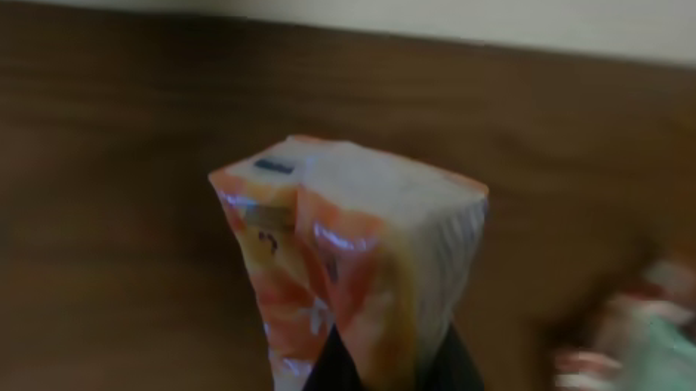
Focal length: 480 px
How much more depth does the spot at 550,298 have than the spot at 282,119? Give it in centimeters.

4.0 centimeters

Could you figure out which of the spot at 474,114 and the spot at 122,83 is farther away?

the spot at 474,114

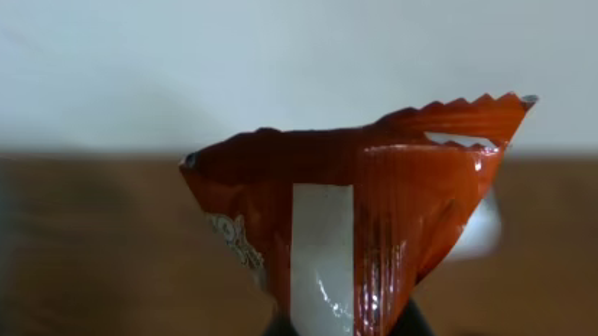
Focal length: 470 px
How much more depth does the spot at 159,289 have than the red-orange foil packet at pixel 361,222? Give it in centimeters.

44.3 centimeters

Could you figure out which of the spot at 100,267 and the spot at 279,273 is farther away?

the spot at 100,267

